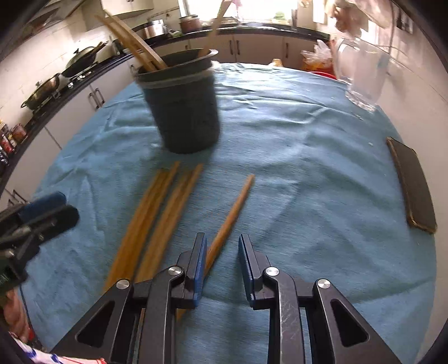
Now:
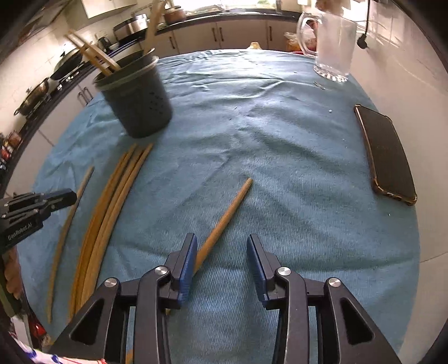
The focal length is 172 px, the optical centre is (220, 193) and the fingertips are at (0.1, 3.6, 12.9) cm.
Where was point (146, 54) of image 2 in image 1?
[206, 55]
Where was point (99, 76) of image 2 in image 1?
[140, 70]
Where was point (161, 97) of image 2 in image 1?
[215, 110]
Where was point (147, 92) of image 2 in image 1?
[206, 101]
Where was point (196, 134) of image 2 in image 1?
[254, 159]
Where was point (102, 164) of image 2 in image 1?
[131, 181]
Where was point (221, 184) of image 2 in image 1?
[293, 221]
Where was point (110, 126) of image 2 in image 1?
[136, 134]
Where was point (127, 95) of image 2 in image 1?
[180, 99]
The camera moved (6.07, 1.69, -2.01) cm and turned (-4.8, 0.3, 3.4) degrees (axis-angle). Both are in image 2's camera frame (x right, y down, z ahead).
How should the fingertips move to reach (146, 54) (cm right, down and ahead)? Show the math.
In image 1: (206, 55)
Lens distortion: too large to triangulate
Depth ~ 12.2 cm
Right of the camera ~ -7.8 cm
Down from the camera ~ -14.5 cm
From the fingertips = (right, down, depth) - fingertips = (-7.8, -14.5, 12.2) - (0.1, 3.6, 12.9) = (-7.9, -18.1, -0.7) cm
Between the fingers? no
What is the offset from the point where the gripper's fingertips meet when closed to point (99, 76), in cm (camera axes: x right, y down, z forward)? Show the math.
In image 1: (140, 70)
Lens distortion: too large to triangulate
Depth ~ 13.5 cm
Right of the camera ~ -15.1 cm
Down from the camera ~ -14.6 cm
From the fingertips = (right, down, depth) - fingertips = (-15.1, -14.6, 13.5) - (0.1, 3.6, 12.9) = (-15.2, -18.2, 0.6) cm
Between the fingers? no
